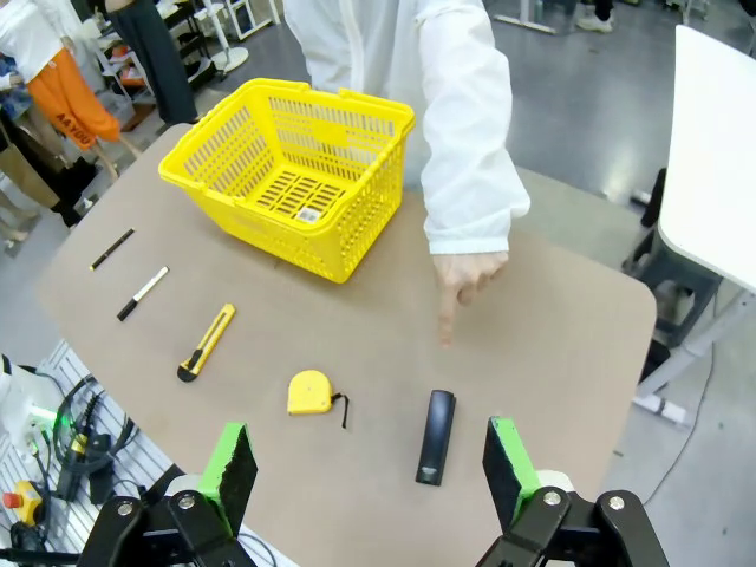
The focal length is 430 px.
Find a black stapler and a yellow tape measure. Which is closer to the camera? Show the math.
Black stapler: pixel (436, 436), depth ≈ 50.2 cm
Yellow tape measure: pixel (312, 393), depth ≈ 58.5 cm
Depths: 50.2 < 58.5
Closer to the camera: black stapler
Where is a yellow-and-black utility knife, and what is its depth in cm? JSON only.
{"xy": [207, 343], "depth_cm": 66.3}
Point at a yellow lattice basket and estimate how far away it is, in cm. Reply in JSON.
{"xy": [343, 242], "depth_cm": 55.9}
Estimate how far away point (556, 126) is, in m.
1.958
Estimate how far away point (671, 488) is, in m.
1.136
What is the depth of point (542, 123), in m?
1.993
